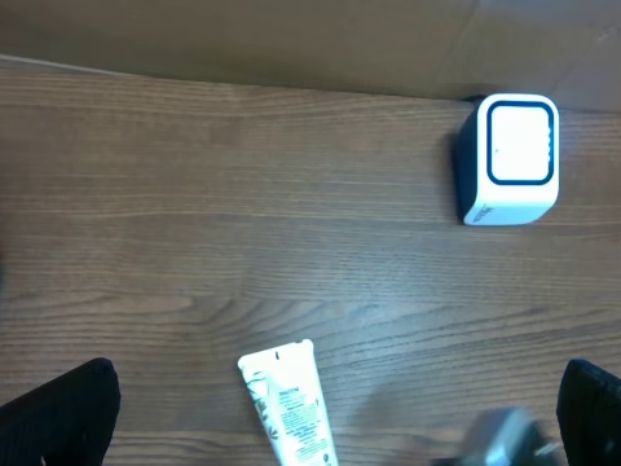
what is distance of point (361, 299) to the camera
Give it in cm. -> Looks like 43.5 centimeters.
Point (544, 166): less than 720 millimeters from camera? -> Yes
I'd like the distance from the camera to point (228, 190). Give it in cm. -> 46.3 centimeters from the camera.
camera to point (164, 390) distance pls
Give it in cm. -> 39.9 centimeters, roughly.
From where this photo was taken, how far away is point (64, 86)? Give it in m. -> 0.490 meters.
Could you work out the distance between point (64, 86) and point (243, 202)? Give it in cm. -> Straight line: 25.0 centimeters.
